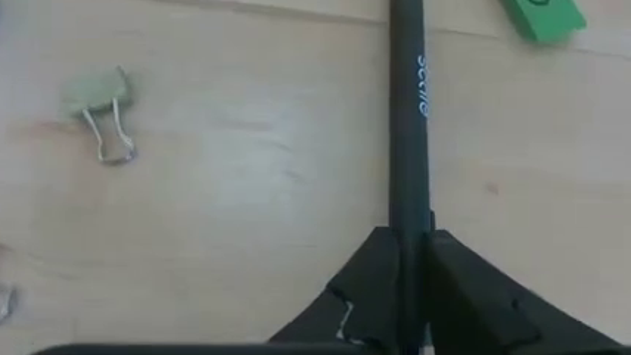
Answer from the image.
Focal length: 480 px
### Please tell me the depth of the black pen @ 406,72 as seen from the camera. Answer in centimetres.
Along the camera's viewing axis, the black pen @ 406,72 is 13 cm out.

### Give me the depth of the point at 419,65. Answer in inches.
Looking through the camera, the point at 419,65 is about 5 in away.

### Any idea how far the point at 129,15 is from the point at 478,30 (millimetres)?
The estimated distance from the point at 478,30 to the point at 129,15 is 104 mm.

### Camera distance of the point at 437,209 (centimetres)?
From where the picture was taken, the point at 437,209 is about 13 cm away.

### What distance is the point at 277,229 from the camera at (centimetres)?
Looking through the camera, the point at 277,229 is about 12 cm away.

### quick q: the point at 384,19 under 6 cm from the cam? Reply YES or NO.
NO.

